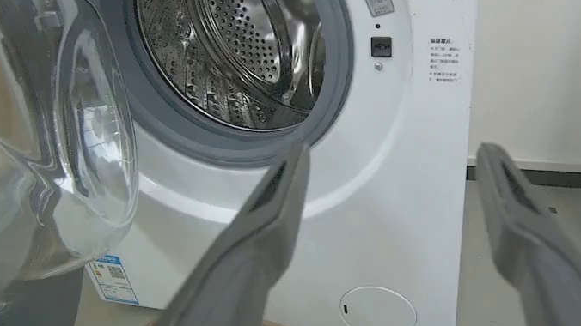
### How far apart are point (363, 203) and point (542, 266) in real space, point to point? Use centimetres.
Estimated: 46.3 cm.

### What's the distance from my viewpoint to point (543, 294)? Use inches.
It's about 2.6 in away.

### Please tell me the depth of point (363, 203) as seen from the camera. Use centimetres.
I'd say 52.9 cm.

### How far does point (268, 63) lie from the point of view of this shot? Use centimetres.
90.8 cm from the camera.

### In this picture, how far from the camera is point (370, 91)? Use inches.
I'd say 18.4 in.

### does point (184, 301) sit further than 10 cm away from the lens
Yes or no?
no

